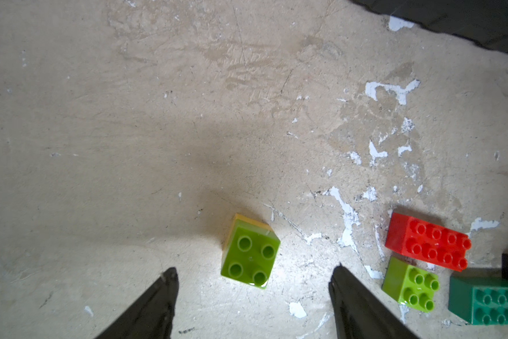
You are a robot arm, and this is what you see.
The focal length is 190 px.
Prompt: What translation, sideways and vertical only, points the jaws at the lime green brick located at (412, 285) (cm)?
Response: right 13.0 cm and down 6.8 cm

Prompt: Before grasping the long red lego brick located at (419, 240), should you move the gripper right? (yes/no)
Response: yes

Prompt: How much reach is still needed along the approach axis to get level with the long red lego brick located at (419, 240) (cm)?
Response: approximately 6.0 cm

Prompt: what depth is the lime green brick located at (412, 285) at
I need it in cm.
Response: approximately 16.4 cm

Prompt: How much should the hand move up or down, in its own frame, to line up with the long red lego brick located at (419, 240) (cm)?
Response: down 3.8 cm

